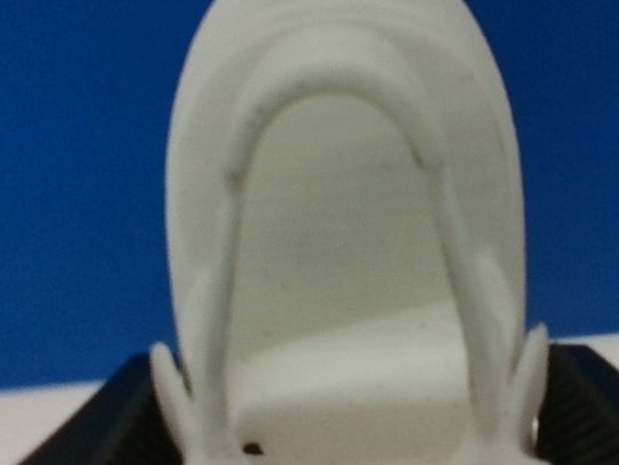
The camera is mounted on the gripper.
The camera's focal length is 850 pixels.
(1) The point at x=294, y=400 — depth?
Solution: ~0.133 metres.
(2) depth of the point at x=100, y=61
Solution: ~0.156 metres.
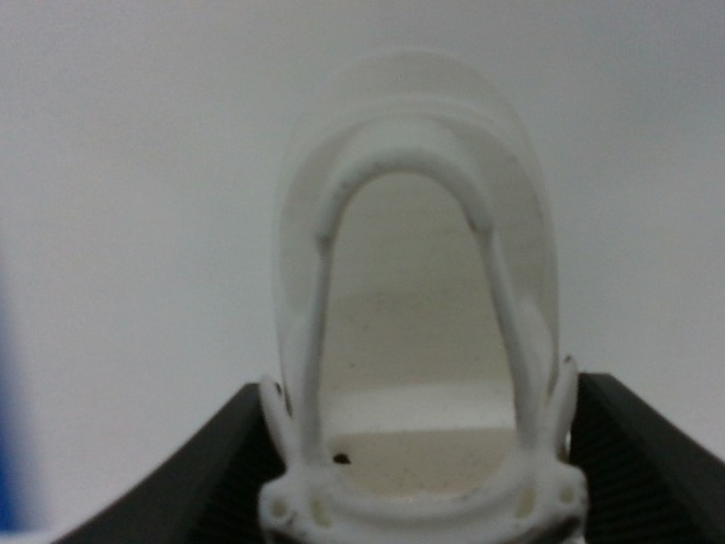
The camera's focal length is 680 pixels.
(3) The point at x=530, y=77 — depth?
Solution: ~0.158 metres.
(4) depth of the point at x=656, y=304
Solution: ~0.167 metres.
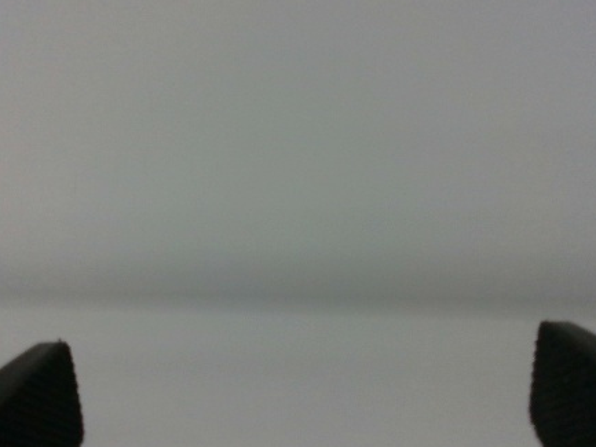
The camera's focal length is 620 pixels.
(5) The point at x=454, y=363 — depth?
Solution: ~0.531 metres.
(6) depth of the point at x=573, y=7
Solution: ~0.594 metres.
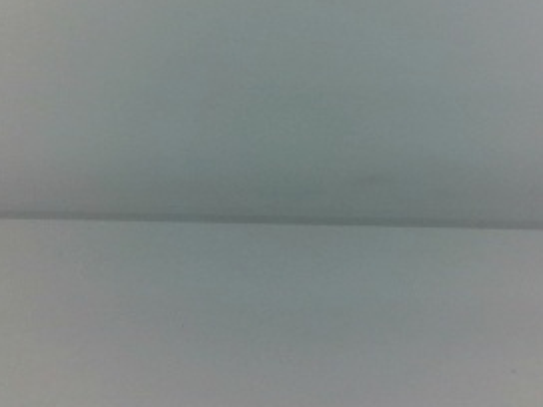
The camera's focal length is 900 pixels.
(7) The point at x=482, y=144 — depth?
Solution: ~0.639 metres.
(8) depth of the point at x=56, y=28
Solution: ~0.608 metres.
